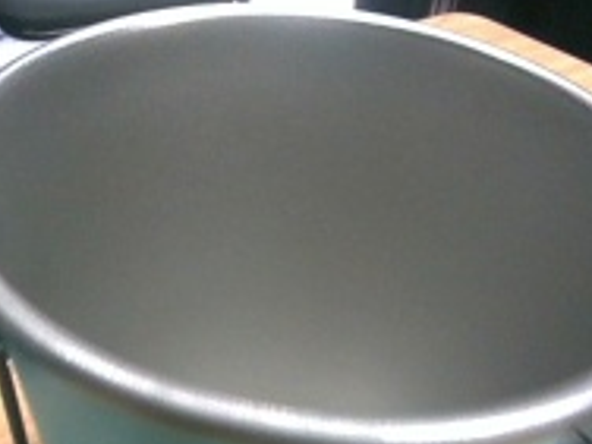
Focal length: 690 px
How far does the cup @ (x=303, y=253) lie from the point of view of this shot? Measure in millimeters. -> about 133 mm
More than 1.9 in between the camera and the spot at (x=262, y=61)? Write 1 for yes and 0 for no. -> 1
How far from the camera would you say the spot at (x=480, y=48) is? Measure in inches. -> about 4 in
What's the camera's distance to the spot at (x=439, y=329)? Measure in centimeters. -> about 12 cm
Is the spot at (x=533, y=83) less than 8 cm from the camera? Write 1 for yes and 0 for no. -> 0
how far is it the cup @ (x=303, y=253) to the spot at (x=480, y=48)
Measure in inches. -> about 2 in
